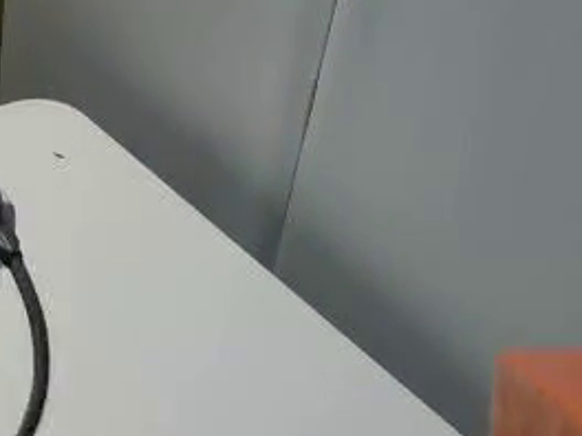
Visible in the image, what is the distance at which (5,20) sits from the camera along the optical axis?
1.29 m

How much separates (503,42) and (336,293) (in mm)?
277

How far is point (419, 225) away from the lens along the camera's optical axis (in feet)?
3.12

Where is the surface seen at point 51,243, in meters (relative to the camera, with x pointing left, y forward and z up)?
(0.175, 0.979, -0.019)

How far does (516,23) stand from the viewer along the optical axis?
0.84m

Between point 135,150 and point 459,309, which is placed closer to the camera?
point 459,309

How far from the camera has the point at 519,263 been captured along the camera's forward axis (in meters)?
0.89

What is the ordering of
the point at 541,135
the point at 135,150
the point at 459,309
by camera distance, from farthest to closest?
the point at 135,150
the point at 459,309
the point at 541,135

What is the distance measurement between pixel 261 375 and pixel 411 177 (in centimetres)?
17.5

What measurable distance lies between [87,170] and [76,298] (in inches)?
6.20

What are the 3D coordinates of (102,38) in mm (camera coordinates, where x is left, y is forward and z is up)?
(164, 1176, 157)

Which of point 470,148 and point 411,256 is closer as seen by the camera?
point 470,148

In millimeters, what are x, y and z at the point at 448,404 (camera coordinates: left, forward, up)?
(-116, 981, -137)

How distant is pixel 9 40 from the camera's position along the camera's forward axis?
4.242 feet

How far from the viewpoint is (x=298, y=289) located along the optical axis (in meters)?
1.08

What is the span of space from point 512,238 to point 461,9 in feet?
0.50

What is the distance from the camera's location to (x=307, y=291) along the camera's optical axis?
106.8cm

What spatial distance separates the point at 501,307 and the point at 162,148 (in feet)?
1.23

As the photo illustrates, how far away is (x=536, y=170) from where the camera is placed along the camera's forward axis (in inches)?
33.74

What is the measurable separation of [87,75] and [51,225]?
25.4 centimetres

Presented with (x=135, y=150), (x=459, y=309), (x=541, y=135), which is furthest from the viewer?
(x=135, y=150)

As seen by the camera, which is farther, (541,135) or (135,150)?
(135,150)

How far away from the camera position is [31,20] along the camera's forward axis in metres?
1.25
